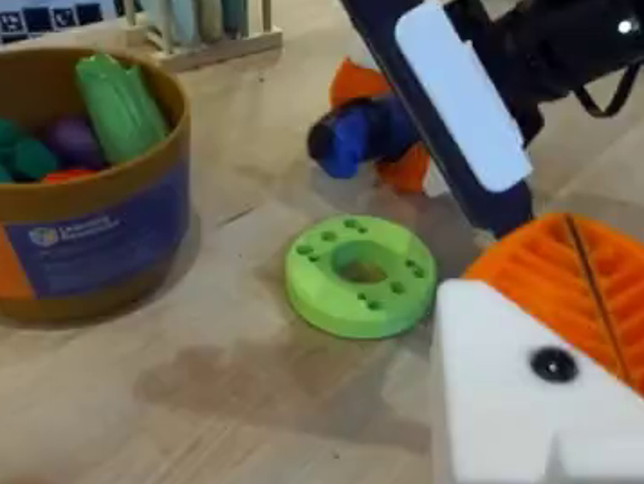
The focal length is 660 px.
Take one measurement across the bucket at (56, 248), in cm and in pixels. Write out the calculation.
True size ≈ 15.5 cm
Edge pixels: (33, 49), (33, 322)
Apparent size = 322 - 49 = 273 px
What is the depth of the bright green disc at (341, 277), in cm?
37.9
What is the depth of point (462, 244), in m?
0.440
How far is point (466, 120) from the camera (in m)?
0.285
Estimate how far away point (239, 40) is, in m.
0.606
